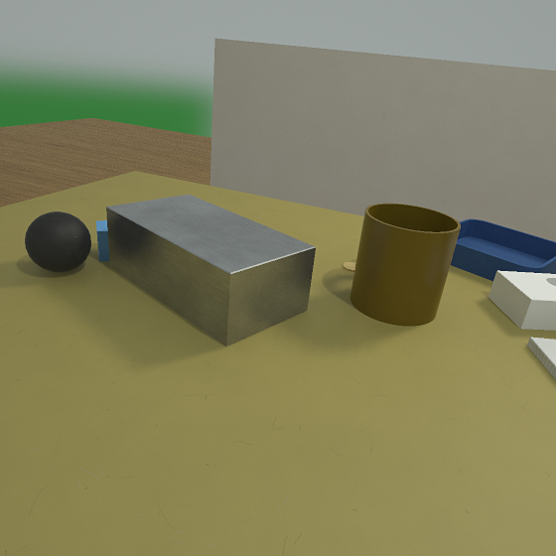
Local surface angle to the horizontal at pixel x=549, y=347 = 0 degrees
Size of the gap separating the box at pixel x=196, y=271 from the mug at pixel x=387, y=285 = 48 mm
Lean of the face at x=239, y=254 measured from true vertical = 90 degrees
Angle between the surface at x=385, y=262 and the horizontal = 90 degrees
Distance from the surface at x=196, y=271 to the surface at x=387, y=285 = 164 mm
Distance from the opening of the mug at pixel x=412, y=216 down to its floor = 85 mm
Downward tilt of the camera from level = 25 degrees
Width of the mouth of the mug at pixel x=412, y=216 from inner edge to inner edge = 78 mm
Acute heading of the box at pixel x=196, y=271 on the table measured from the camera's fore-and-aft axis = 48 degrees
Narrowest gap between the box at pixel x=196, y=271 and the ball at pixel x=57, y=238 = 15 mm
